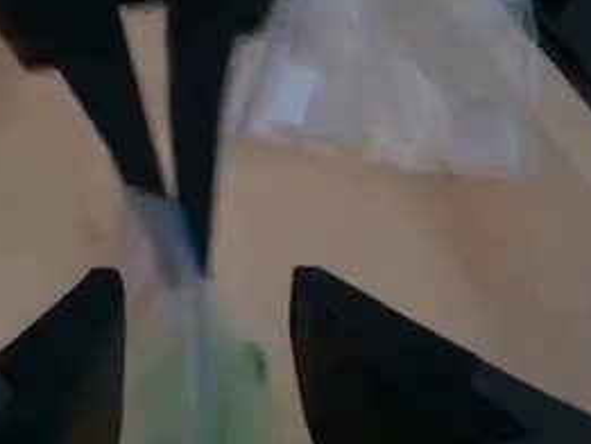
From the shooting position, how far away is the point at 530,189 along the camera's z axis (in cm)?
42.3

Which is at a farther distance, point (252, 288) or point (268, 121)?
point (268, 121)

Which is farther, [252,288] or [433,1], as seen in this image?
[433,1]

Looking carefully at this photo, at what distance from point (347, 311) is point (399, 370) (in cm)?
1.6

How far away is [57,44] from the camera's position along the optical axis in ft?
0.517

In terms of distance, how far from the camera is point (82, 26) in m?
0.158

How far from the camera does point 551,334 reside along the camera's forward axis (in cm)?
37.5

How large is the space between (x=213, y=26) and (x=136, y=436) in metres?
0.226

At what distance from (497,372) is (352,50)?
16.33 inches

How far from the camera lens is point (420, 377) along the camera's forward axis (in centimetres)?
7.6

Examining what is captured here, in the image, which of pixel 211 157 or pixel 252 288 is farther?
pixel 252 288

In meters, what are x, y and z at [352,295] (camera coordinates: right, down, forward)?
(0.007, 0.009, 0.099)

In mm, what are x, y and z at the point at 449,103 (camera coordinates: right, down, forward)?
(88, -70, 451)

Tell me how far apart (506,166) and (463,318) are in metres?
0.098

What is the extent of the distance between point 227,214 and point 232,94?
3.48 inches

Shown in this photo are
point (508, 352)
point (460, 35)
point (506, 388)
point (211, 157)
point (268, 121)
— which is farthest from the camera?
point (460, 35)

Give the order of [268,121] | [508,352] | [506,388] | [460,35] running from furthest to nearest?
[460,35] → [268,121] → [508,352] → [506,388]

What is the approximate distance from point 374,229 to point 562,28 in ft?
0.657

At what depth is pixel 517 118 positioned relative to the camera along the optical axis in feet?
1.463

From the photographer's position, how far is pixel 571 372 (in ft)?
1.198

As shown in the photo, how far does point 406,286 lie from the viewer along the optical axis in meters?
0.386

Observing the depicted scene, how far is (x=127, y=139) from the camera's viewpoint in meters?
0.166

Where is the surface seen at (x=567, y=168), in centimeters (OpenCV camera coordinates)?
(14.4, -3.0, 43.2)
